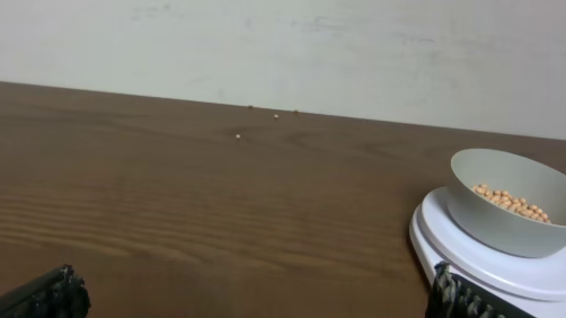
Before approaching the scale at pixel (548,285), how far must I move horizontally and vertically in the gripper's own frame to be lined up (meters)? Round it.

right by 0.23 / down by 0.14

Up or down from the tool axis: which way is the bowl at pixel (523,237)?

down

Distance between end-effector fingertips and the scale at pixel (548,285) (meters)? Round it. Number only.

0.30

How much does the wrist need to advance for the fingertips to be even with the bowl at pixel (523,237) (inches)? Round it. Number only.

6

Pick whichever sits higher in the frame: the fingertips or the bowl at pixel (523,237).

The bowl at pixel (523,237)

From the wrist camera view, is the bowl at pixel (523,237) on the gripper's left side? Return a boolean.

False

